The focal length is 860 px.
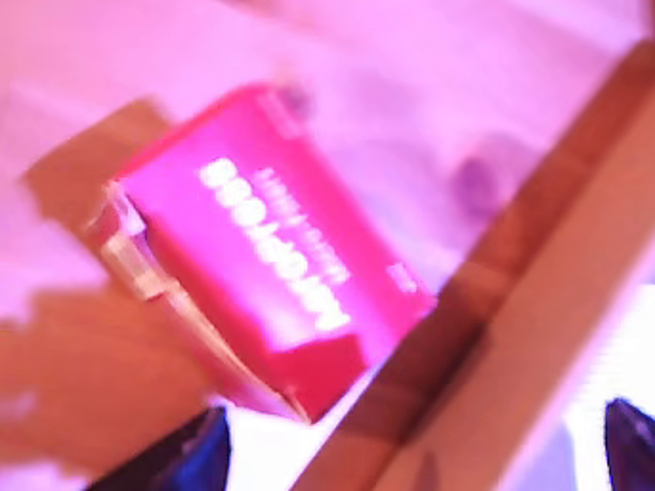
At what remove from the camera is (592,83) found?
26.8cm

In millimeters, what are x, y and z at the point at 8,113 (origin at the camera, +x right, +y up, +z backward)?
(-78, 32, -217)

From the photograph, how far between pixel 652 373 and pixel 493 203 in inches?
2.86

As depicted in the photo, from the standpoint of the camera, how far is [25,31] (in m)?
0.220

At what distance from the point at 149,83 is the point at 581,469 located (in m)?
0.166

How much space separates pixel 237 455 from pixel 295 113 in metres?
0.093

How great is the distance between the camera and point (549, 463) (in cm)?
25.2

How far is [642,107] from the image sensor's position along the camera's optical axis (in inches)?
10.72

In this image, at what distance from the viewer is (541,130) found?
261 mm

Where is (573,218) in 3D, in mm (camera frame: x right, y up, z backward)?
(74, 8, -255)

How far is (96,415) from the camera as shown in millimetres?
218

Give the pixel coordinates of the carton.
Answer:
(268,249)

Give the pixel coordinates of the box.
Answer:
(568, 344)

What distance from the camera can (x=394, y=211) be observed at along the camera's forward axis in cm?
24.5

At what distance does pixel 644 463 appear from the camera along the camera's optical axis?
0.106m

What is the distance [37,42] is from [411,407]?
13.8 centimetres
